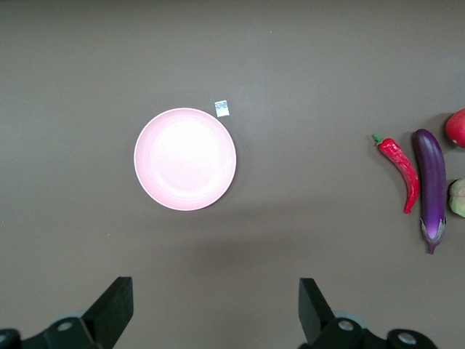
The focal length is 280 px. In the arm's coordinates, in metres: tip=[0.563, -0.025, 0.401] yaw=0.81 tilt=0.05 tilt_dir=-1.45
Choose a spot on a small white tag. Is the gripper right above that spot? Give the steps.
Small white tag: at (221, 108)
Spot straight below the gripper: (235, 183)
Gap right in the image ≈ -0.025 m
Gap up in the image ≈ 0.149 m
Image right, in the arm's axes = (cos(yaw), sin(yaw)) = (cos(0.81), sin(0.81)) = (0.689, 0.724)
Image up, in the arm's axes = (-sin(yaw), cos(yaw)) = (-0.724, 0.689)
Move = gap right × image right + gap up × image up = -0.025 × (0.689, 0.724) + 0.149 × (-0.724, 0.689) = (-0.125, 0.085) m
New position = tip + move = (0.563, -0.025) + (-0.125, 0.085) = (0.438, 0.060) m
Length of the move = √((-0.125)² + 0.085²) = 0.151 m
Lined up (within 0.02 m)? 0.151 ≥ 0.02, so no
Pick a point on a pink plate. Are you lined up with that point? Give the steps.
Pink plate: at (184, 153)
Spot straight below the gripper: (235, 183)
Gap right in the image ≈ -0.100 m
Gap up in the image ≈ 0.063 m
Image right, in the arm's axes = (cos(yaw), sin(yaw)) = (cos(0.81), sin(0.81)) = (0.689, 0.724)
Image up, in the arm's axes = (-sin(yaw), cos(yaw)) = (-0.724, 0.689)
Move = gap right × image right + gap up × image up = -0.100 × (0.689, 0.724) + 0.063 × (-0.724, 0.689) = (-0.115, -0.029) m
New position = tip + move = (0.563, -0.025) + (-0.115, -0.029) = (0.448, -0.054) m
Length of the move = √((-0.115)² + (-0.029)²) = 0.119 m
Lined up (within 0.02 m)? 0.119 ≥ 0.02, so no
